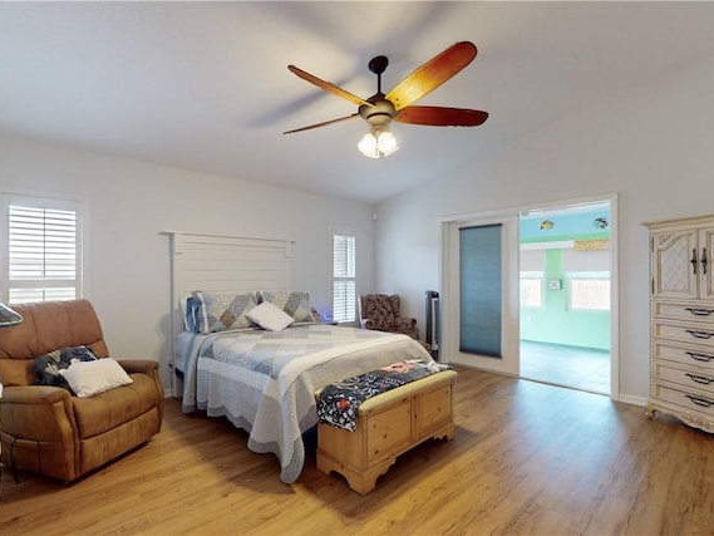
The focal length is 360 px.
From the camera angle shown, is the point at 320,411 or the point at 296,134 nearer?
the point at 320,411

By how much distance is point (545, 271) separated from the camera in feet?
23.2

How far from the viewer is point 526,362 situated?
17.9ft

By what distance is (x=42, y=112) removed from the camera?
273 centimetres

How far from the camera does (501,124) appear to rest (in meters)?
3.92

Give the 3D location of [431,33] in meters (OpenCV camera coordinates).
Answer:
(0.50, -1.59, 2.46)

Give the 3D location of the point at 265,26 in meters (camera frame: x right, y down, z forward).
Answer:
(-0.56, -1.48, 2.23)

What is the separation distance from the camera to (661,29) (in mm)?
2706

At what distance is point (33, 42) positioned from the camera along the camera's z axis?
210cm

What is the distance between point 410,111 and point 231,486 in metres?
2.63

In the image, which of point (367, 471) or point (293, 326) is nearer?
point (367, 471)

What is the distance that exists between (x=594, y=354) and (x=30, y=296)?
732 cm

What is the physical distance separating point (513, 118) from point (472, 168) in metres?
1.04

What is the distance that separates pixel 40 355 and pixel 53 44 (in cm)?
210

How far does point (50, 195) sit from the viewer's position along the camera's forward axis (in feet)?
10.5

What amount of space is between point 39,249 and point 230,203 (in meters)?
1.81

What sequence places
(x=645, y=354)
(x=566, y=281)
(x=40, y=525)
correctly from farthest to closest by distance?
1. (x=566, y=281)
2. (x=645, y=354)
3. (x=40, y=525)

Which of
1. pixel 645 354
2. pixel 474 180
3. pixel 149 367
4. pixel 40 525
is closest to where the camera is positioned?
pixel 40 525

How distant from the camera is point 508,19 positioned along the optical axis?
2444mm

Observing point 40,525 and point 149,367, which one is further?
point 149,367

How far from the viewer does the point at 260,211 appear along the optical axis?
4607 millimetres

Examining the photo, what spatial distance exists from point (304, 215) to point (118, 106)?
8.52ft

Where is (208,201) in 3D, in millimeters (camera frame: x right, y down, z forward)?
(-1688, -760, 4146)
